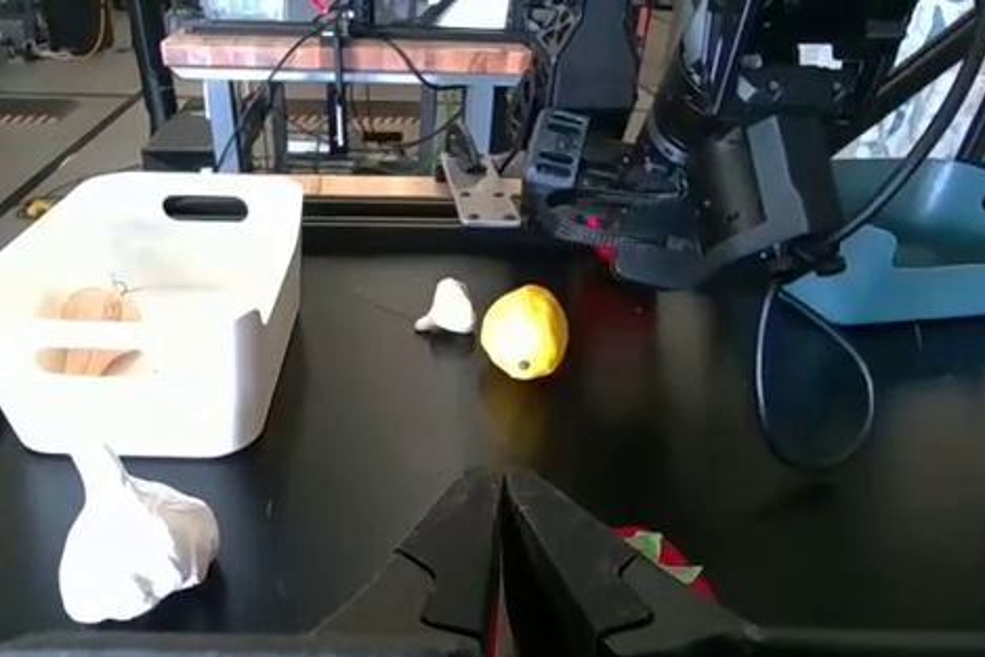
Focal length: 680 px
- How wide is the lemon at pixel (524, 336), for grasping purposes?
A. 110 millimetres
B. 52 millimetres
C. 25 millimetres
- B.
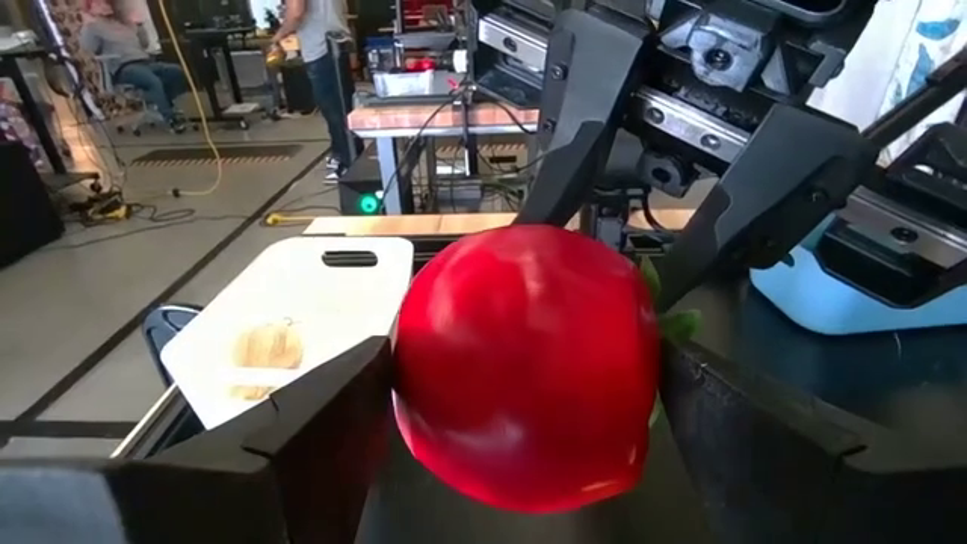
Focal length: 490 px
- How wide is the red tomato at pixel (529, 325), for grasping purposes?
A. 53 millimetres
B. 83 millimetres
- A.
